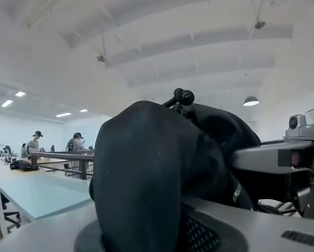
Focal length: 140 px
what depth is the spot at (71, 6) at I'd say 189 centimetres.
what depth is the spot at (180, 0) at I'd say 208 centimetres.
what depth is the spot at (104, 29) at I'd say 264 centimetres.
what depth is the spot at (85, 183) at I'd say 132 centimetres.
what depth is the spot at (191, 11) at I'd say 245 centimetres.
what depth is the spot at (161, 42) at I'd say 349 centimetres.
